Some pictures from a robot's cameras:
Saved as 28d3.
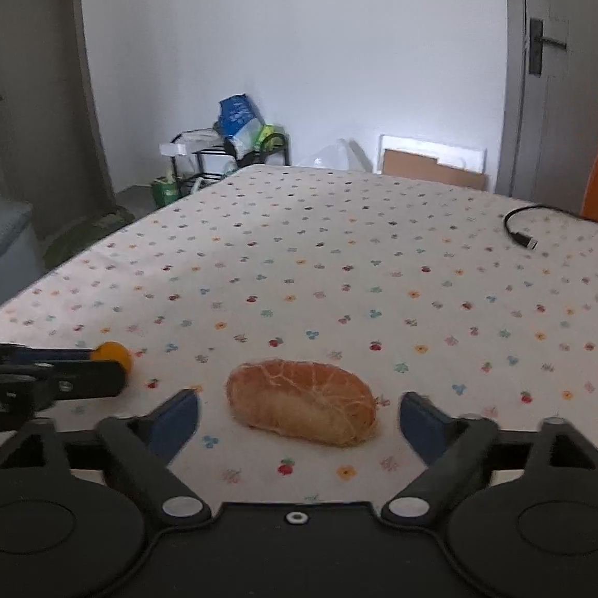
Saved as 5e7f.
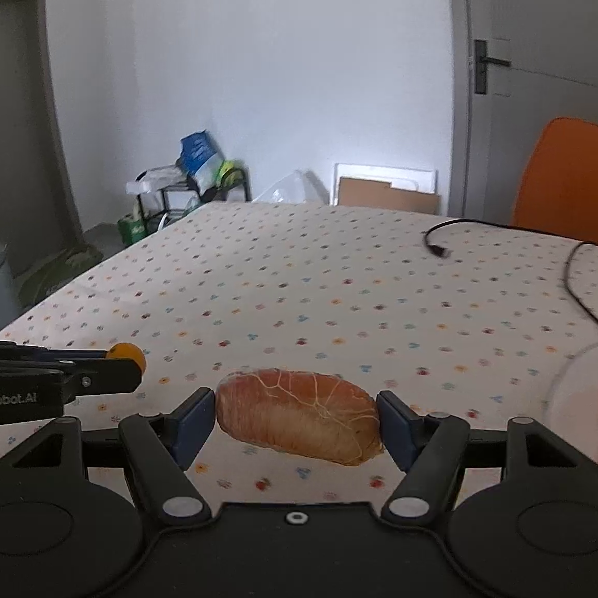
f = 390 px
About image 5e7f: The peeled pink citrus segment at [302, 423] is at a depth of 12.3 cm.
